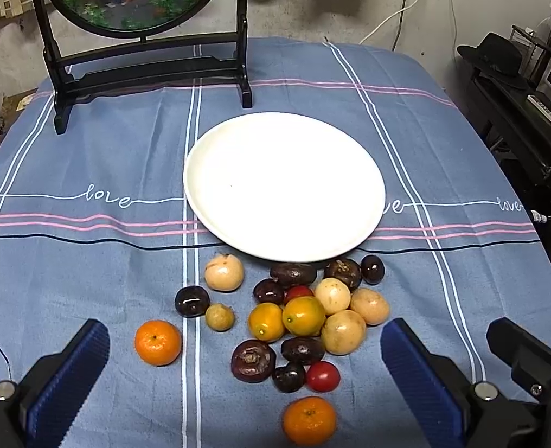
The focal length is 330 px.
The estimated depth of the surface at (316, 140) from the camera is 48.6 cm.
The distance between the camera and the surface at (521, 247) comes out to 41.0 cm.
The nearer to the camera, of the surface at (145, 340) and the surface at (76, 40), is the surface at (145, 340).
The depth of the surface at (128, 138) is 47.5 cm.
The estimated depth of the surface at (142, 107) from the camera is 52.6 cm.
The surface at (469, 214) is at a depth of 43.6 cm.
